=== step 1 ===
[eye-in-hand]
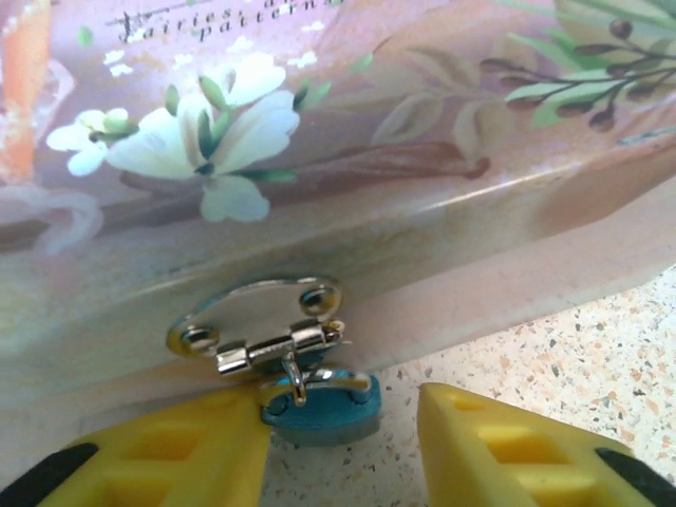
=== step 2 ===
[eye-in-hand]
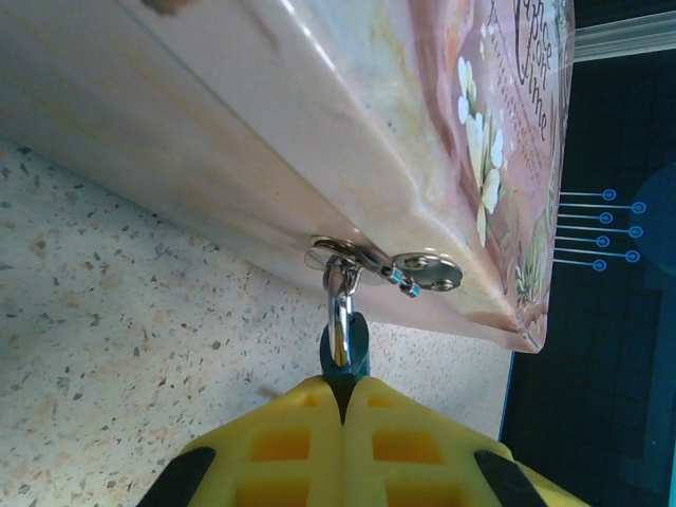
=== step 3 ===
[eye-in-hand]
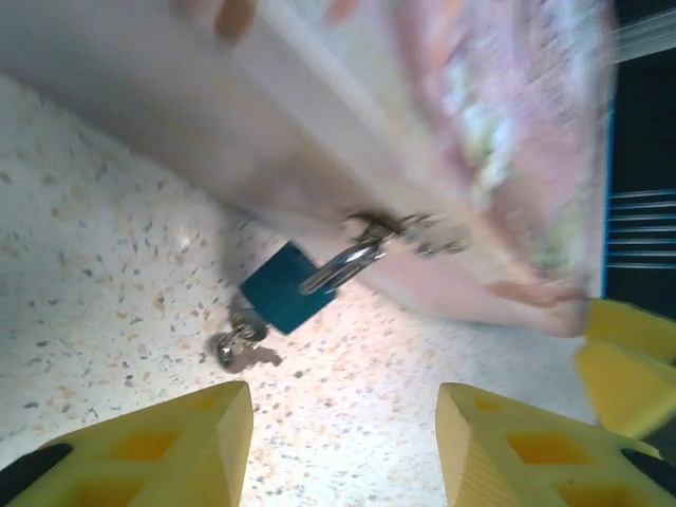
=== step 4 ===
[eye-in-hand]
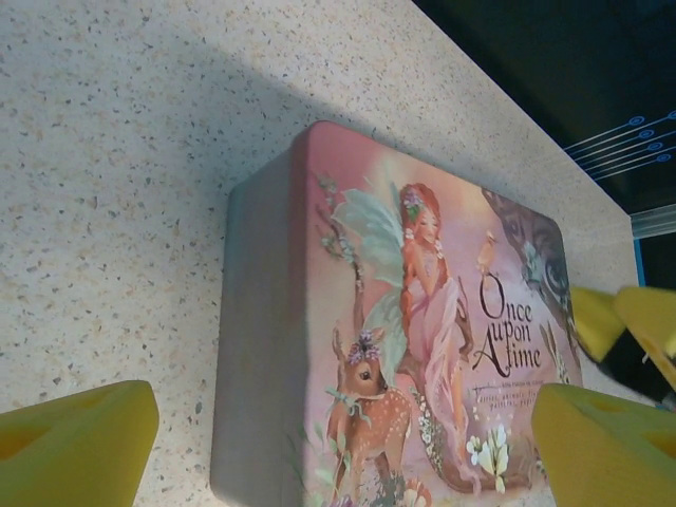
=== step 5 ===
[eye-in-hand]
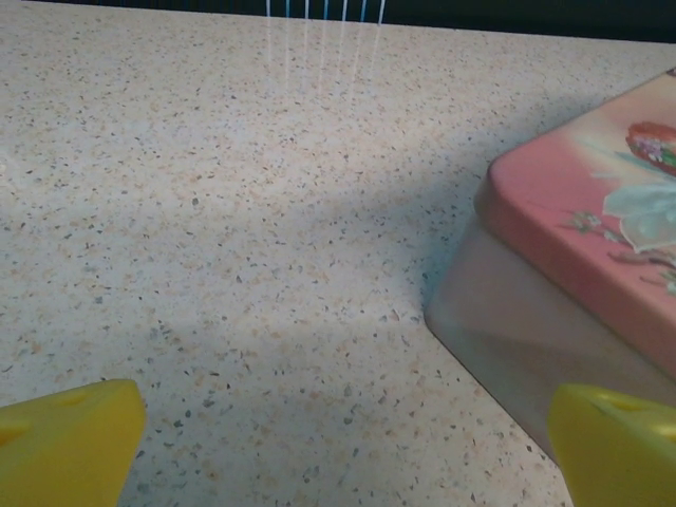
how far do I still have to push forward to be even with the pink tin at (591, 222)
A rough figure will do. 4 centimeters
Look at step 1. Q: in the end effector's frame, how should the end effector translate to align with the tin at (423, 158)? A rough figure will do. 1 centimeter to the right; 6 centimeters up
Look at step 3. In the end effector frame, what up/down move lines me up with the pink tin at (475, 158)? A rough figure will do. 5 centimeters up
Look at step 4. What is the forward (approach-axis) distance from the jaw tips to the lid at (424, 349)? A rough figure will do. 9 centimeters
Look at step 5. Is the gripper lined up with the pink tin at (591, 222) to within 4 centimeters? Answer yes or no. no
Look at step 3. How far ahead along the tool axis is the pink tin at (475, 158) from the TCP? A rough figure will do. 4 centimeters
